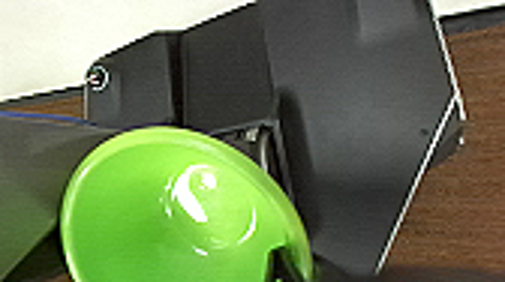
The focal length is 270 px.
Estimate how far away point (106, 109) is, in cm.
56.0
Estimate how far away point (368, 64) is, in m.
0.376
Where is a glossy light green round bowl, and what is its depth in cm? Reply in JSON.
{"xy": [178, 214], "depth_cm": 17.1}
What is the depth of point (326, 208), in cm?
36.7
